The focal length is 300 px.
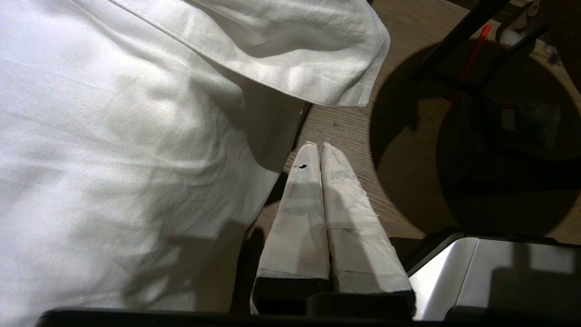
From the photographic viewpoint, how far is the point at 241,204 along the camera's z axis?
236 millimetres

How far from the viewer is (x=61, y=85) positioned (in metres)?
0.105

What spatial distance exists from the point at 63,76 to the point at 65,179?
3.7 centimetres

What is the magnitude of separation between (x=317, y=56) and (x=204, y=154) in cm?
7.6

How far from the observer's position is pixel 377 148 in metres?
0.668

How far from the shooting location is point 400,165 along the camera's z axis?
2.185 ft

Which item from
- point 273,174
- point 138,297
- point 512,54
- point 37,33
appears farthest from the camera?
point 512,54

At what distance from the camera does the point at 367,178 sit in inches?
26.37

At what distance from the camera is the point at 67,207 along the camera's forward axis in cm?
10.7

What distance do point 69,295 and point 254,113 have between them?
0.130 meters

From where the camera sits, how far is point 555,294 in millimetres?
384

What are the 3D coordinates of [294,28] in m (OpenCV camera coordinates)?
(0.002, -0.062, 0.133)

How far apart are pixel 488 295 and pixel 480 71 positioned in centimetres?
50.1

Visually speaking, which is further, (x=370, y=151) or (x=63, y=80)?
(x=370, y=151)

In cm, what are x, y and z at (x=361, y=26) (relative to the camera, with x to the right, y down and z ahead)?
(3.5, -7.0, 14.7)

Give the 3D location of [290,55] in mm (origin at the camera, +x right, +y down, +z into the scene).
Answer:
(0, -56, 148)

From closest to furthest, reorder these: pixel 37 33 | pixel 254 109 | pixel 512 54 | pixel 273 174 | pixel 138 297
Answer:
pixel 37 33, pixel 138 297, pixel 254 109, pixel 273 174, pixel 512 54

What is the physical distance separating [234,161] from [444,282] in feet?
1.135

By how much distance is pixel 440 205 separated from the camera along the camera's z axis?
65.3 cm

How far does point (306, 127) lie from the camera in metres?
0.683

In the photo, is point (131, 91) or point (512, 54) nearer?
point (131, 91)
